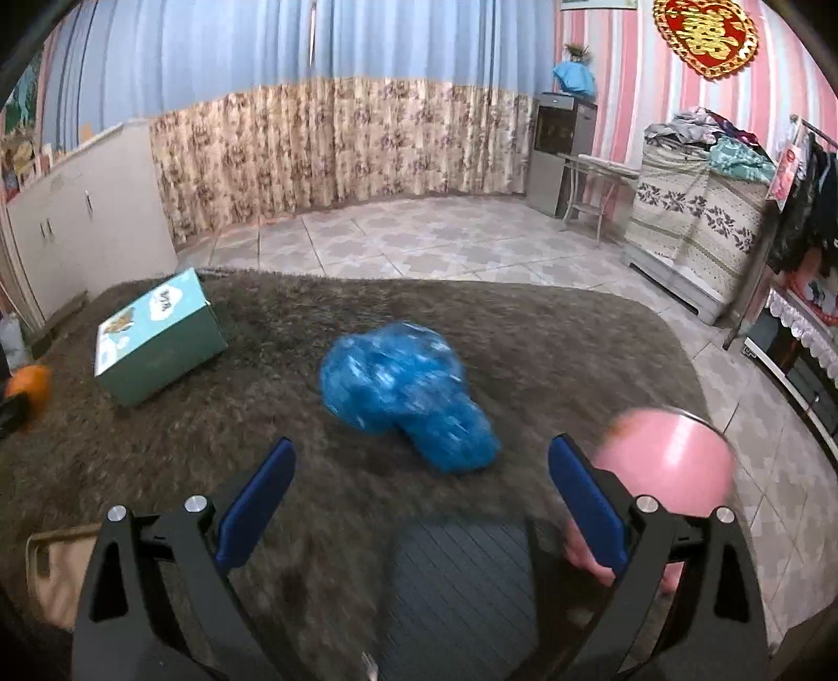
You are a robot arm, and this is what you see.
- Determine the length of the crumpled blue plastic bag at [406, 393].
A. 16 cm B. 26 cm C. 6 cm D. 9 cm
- D.
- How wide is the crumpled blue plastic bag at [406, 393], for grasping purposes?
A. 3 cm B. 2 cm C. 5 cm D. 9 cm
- C.
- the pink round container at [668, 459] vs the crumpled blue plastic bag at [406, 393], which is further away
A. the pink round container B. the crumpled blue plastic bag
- B.
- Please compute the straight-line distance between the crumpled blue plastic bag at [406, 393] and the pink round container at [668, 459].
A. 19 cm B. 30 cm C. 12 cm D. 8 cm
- C.
